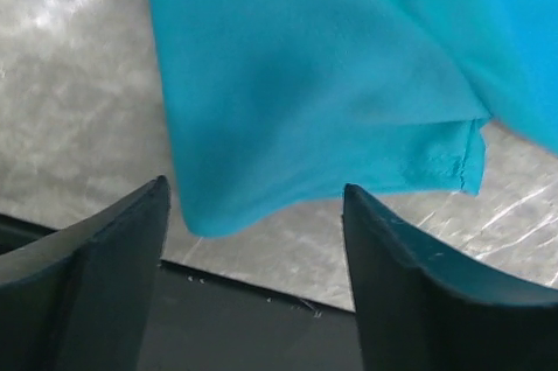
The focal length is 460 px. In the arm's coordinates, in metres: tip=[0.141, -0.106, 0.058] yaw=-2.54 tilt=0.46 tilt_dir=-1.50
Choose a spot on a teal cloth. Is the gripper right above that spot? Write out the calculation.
Teal cloth: at (358, 6)
Going straight down, the gripper lands at: (232, 127)
Offset right in the picture ≈ 0.050 m
Offset up in the picture ≈ 0.048 m
Picture right, in the arm's axes = (cos(yaw), sin(yaw)) = (cos(-2.54), sin(-2.54)) = (-0.824, -0.566)
Picture up, in the arm's axes = (-sin(yaw), cos(yaw)) = (0.566, -0.824)
Move = offset right × picture right + offset up × picture up = 0.050 × (-0.824, -0.566) + 0.048 × (0.566, -0.824) = (-0.014, -0.068) m
Target = tip + move = (0.141, -0.106) + (-0.014, -0.068) = (0.127, -0.174) m
Distance to move = √((-0.014)² + (-0.068)²) = 0.069 m
Lined up (within 0.02 m)? 0.069 ≥ 0.02, so no
